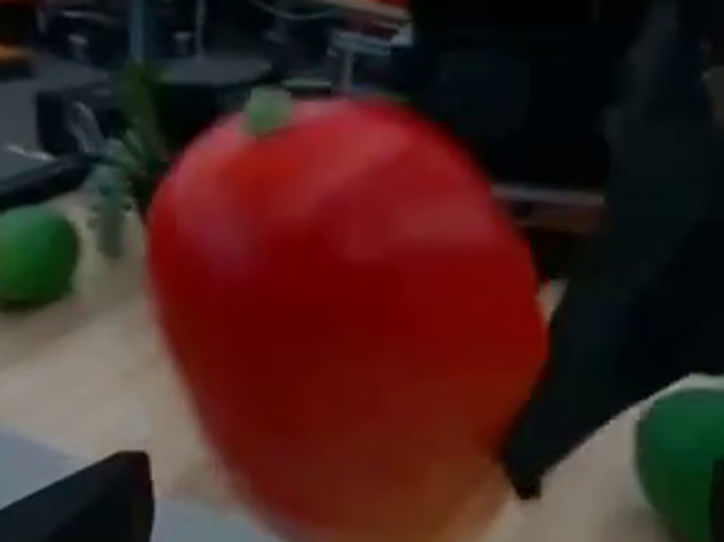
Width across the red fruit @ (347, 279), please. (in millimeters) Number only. 56
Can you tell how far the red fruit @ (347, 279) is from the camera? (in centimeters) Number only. 10.6
